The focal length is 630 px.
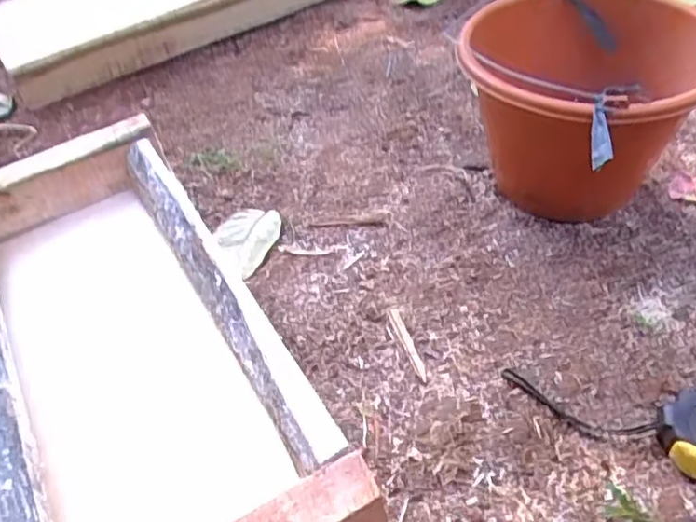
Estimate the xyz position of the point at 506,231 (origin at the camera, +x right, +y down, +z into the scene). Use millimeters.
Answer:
(172, -32, 684)

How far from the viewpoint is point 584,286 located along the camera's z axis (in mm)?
619

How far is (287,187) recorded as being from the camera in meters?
0.76

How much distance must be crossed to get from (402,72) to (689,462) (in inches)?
25.45

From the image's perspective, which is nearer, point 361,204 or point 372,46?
point 361,204

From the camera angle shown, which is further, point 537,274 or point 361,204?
point 361,204

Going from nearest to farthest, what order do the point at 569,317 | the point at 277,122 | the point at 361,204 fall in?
the point at 569,317 < the point at 361,204 < the point at 277,122

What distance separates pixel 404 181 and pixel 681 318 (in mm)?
326

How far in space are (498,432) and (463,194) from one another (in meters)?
0.30

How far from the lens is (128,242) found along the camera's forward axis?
2.178ft

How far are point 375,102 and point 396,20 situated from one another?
0.885 ft

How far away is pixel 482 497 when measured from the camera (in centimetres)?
48.9

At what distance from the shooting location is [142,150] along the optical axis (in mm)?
650

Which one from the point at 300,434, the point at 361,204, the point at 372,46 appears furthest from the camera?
the point at 372,46

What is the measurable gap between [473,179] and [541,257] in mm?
141

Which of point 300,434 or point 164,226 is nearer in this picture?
point 300,434

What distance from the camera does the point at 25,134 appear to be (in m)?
0.84

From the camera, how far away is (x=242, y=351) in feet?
1.61

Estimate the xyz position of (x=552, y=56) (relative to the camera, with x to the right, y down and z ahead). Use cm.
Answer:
(24.3, -24.3, 75.0)

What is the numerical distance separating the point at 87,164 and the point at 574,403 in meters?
0.53

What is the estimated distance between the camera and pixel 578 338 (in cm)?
57.8

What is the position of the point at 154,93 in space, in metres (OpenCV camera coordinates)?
(-0.283, -0.244, 0.908)

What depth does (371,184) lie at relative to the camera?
2.437 feet
